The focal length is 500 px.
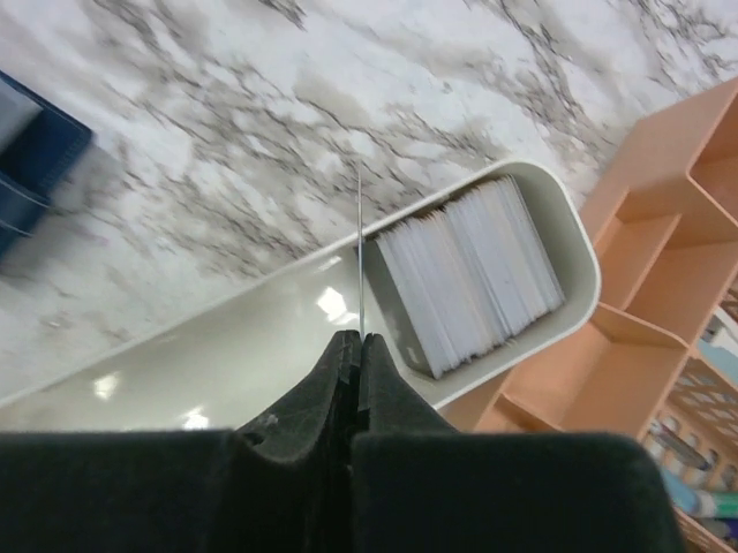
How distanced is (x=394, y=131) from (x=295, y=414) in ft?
0.912

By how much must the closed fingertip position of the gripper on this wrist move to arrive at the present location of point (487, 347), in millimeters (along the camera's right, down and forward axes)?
(69, 21, 135)

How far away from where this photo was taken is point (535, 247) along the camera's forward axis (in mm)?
293

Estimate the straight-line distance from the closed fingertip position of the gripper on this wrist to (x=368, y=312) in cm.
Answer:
17.1

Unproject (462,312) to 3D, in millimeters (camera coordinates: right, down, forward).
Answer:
(53, 21, 283)

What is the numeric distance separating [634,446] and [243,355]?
29.4 cm

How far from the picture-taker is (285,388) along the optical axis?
1.033 ft

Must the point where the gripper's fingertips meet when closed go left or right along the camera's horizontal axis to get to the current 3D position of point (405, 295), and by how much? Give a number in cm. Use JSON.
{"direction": "right", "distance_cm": 2.2}

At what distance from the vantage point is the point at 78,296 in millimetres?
290

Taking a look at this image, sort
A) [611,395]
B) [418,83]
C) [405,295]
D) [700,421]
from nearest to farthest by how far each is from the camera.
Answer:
[405,295] < [611,395] < [418,83] < [700,421]

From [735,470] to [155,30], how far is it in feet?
1.719

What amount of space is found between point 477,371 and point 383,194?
0.436ft

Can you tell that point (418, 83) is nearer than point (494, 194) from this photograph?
No

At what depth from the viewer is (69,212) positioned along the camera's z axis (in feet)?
0.952

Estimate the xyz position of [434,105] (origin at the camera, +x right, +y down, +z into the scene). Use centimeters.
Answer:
(4.5, -11.7, 34.1)

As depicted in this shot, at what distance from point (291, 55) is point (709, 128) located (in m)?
0.258

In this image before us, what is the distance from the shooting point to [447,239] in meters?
0.282

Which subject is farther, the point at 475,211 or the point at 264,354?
the point at 264,354

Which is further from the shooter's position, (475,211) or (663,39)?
(663,39)

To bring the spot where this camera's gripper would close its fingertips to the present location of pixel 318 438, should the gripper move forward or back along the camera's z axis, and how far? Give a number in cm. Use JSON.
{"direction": "back", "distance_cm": 7.6}

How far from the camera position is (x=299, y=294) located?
31.7cm

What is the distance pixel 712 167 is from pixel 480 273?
0.703 ft

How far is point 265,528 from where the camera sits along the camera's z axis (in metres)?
0.043

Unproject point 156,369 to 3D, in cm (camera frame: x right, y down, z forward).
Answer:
(-12.6, 5.5, 29.8)

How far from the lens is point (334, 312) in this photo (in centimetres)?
32.2

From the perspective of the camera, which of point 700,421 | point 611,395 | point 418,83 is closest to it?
point 611,395

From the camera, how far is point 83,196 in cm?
29.2
